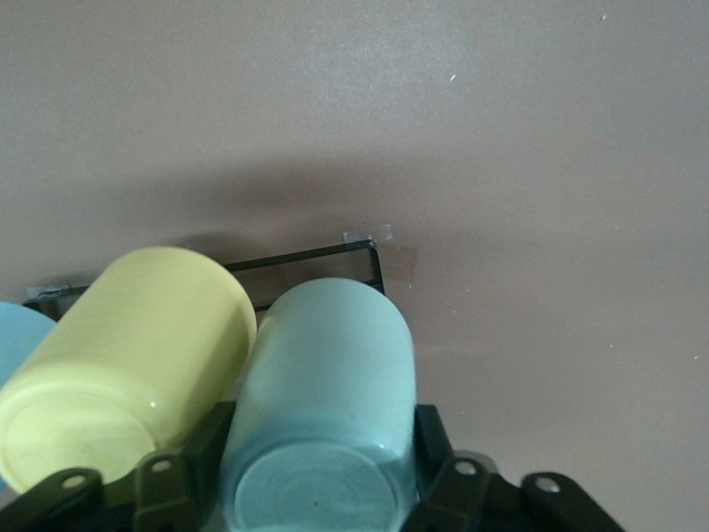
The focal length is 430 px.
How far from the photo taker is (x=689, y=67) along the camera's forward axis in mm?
250

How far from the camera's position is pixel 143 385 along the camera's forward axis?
12.6 centimetres

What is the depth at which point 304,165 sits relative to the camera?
259 millimetres

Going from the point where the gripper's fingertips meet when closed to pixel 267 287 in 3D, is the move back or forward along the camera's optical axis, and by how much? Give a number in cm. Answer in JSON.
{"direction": "forward", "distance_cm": 11.8}

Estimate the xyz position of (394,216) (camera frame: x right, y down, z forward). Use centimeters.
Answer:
(2.4, -3.2, 27.2)

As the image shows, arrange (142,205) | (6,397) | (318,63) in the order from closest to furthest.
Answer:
(6,397)
(318,63)
(142,205)

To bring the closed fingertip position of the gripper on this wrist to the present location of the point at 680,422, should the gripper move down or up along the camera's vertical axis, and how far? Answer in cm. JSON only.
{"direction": "down", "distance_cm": 6.3}

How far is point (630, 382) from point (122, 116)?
39.2 cm

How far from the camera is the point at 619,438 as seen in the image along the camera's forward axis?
1.111 feet

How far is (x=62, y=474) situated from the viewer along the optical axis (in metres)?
0.11

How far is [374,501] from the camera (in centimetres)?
12.5

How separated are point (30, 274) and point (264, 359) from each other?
21.1 cm

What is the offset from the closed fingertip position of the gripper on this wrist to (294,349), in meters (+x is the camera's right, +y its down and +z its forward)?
(-0.013, -0.029, -0.005)

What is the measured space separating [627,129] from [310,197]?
0.653ft

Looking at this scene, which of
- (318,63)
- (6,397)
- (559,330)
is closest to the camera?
(6,397)

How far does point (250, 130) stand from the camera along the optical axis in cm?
25.1

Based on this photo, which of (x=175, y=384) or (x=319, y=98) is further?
(x=319, y=98)

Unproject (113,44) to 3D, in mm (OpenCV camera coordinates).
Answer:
(-134, -123, 234)

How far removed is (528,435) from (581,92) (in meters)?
0.25

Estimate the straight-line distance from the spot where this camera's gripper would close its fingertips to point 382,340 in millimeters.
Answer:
38

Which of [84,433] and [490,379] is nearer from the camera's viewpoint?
[84,433]

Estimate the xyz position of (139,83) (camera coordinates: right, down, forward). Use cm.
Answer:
(-12.4, -10.4, 24.1)

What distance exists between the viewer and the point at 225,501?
0.12m

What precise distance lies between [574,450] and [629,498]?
0.255 feet

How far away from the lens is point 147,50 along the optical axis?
235 millimetres

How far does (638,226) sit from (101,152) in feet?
1.12

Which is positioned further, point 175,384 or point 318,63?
point 318,63
